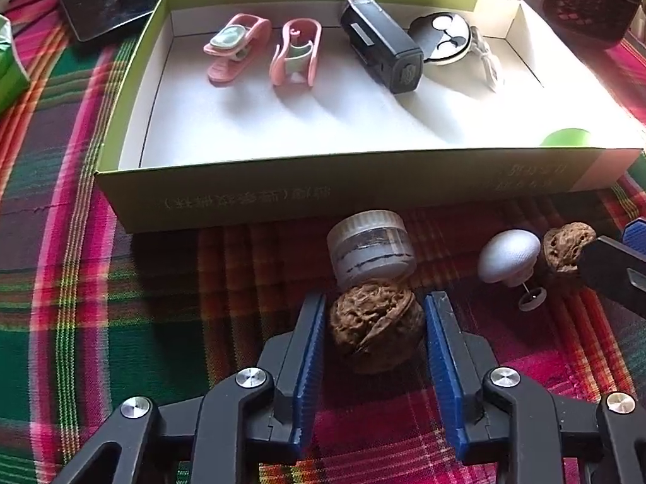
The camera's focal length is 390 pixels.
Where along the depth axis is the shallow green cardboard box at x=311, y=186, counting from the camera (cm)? Depth: 13.2 centimetres.
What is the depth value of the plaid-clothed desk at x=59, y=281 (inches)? Roughly 4.5 inches.
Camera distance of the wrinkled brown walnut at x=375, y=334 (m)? Depth: 0.104 metres.
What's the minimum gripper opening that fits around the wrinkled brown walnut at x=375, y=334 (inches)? roughly 1.1 inches
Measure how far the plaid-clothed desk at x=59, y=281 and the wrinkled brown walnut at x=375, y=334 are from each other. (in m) About 0.124 metres apart.
